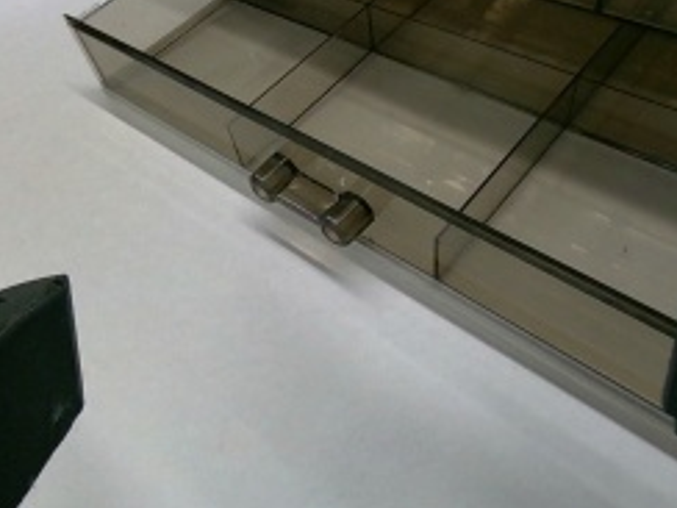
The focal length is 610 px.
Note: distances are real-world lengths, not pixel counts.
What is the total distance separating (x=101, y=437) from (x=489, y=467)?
8.7cm

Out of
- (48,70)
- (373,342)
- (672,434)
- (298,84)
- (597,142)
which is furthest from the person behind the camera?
(48,70)

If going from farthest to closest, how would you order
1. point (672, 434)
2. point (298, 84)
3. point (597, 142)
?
point (298, 84), point (597, 142), point (672, 434)

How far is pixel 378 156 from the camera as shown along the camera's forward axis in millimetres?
181

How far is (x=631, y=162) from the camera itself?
169mm

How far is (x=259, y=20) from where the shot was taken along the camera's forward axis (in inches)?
9.16

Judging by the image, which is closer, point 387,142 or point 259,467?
point 259,467

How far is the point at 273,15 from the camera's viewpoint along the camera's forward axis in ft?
0.766

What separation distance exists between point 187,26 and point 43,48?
0.209 feet

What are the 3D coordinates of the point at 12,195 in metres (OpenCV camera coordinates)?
(-0.105, -0.019, 0.190)

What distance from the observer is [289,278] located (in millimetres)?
159

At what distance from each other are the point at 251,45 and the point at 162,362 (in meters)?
0.130

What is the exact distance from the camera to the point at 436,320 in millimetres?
147

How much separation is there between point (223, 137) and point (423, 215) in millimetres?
73

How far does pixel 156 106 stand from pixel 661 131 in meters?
0.152

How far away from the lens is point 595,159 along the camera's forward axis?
0.171 m

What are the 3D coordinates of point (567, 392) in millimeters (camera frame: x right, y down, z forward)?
(50, 30, 133)

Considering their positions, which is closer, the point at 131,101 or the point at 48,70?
the point at 131,101

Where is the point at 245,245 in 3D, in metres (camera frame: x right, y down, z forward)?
(-0.026, -0.002, 0.167)

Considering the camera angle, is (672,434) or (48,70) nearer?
(672,434)

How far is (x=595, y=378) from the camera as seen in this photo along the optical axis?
0.439ft

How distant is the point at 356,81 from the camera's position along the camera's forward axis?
0.670ft
